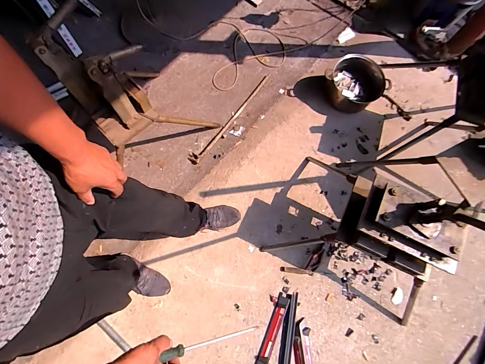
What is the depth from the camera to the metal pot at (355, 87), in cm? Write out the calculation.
Edges: (325, 83), (386, 83)
Physical size across the view: about 31.4 cm
Size in the image = 386 - 325 = 61 px
Focal length: about 270 px
Distance = focal length * physical size / size in the image = 270 * 31.4 / 61 = 139.0 cm
